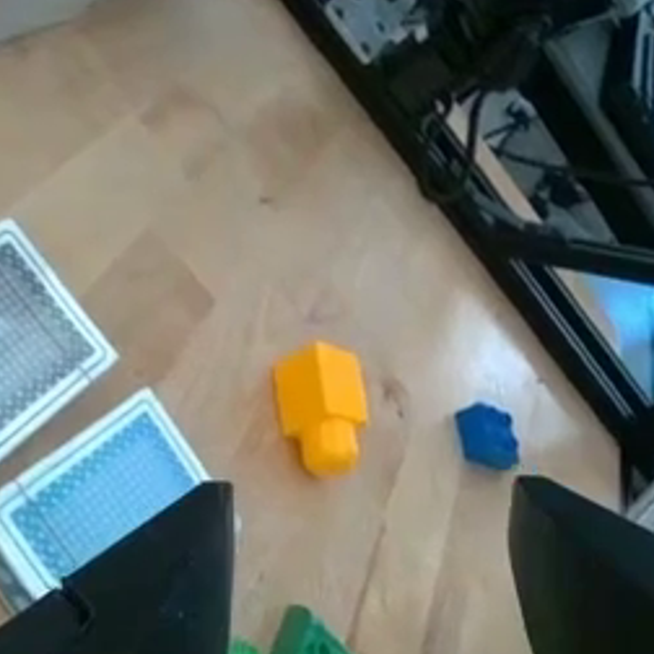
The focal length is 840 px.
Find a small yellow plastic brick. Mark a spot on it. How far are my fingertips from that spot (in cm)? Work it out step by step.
Where the fingertips would meet: pixel (367, 506), depth ≈ 11.0 cm
Small yellow plastic brick: pixel (320, 372), depth ≈ 39.2 cm
Forward = object depth - fingertip depth = 39.2 - 11.0 = 28.2 cm
Right of the fingertips ≈ 0.4 cm
Down from the fingertips ≈ -1.3 cm
Distance = sqrt(forward^2 + right^2 + down^2) = sqrt(28.2^2 + 0.4^2 + (-1.3)^2) = 28.2 cm
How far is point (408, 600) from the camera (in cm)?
42.0
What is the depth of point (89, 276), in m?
0.35
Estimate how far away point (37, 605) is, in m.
0.07
